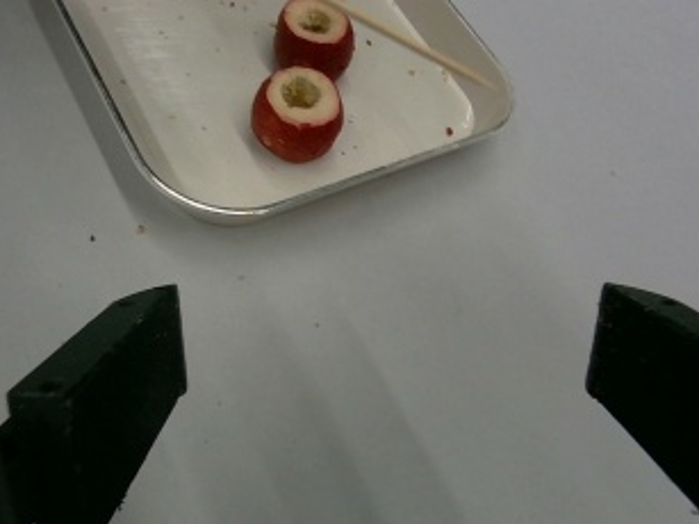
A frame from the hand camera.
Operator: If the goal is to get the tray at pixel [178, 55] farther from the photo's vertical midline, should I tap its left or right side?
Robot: Right
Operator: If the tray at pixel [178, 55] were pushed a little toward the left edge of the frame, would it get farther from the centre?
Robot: Yes
